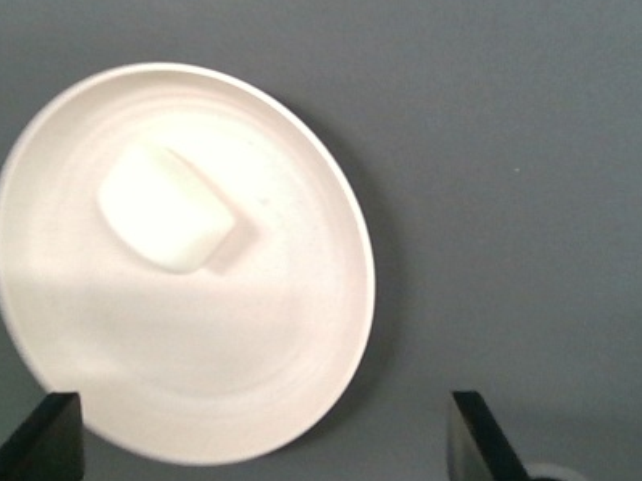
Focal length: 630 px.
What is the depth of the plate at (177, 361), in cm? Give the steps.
Physical span ≈ 19.7 cm
Edges: (29, 124), (334, 401)
Apparent span = √((334 − 29)² + (401 − 124)²) = 412 px
Depth = focal length × physical span ÷ apparent span = 630 × 19.7 ÷ 412 = 30.1 cm
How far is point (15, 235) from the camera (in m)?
0.321
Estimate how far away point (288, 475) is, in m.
0.330
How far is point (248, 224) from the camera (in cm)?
30.4
